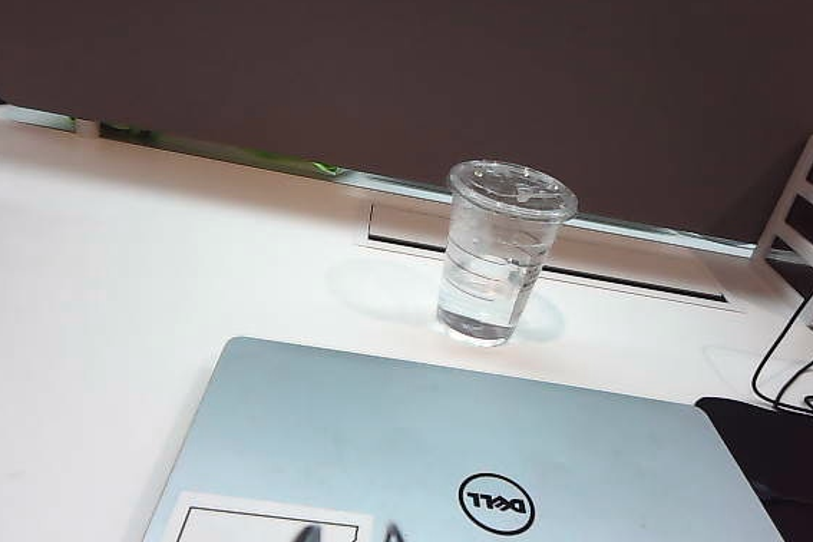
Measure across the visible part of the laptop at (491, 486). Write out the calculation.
True size ≈ 32.5 cm
Edge pixels: (167, 486), (749, 486)
Size in the image = 749 − 167 = 582 px
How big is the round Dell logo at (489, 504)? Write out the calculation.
True size ≈ 3.9 cm
Edge pixels: (460, 504), (532, 504)
Size in the image = 532 − 460 = 72 px
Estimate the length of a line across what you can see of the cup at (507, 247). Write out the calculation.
True size ≈ 13.8 cm
Edge pixels: (500, 343), (515, 164)
Size in the image = √((515 − 500)² + (343 − 164)²) = 180 px
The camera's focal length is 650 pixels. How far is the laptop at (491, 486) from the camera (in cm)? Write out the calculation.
Distance = focal length × true size / size in the image = 650 × 32.5 / 582 = 36.3 cm
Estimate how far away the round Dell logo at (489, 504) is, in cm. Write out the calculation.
Distance = focal length × true size / size in the image = 650 × 3.9 / 72 = 35.2 cm
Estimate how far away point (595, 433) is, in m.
0.40
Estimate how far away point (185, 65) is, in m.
0.67
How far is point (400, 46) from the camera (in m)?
0.66
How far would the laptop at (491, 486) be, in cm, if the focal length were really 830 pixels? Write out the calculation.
Distance = focal length × true size / size in the image = 830 × 32.5 / 582 = 46.3 cm
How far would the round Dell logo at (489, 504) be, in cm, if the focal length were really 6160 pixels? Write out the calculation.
Distance = focal length × true size / size in the image = 6160 × 3.9 / 72 = 333.7 cm
